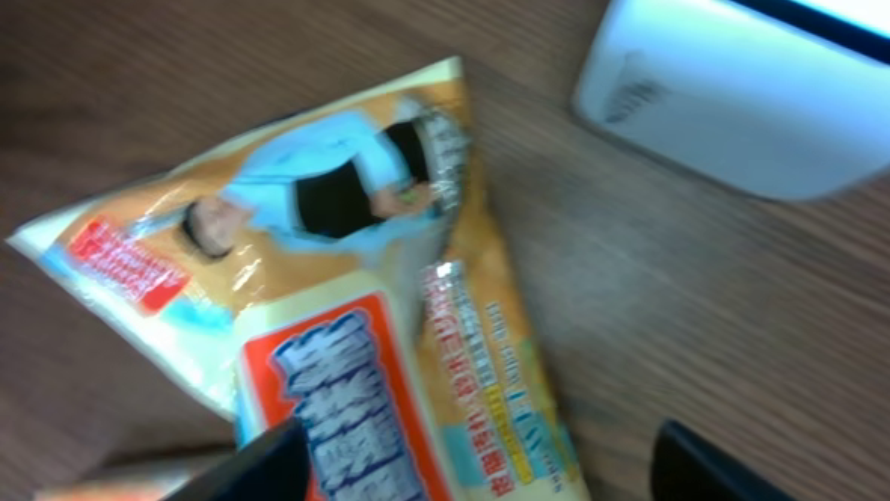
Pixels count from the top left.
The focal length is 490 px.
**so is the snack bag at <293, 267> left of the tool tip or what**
yep

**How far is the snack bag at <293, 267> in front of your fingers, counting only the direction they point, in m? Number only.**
0.055

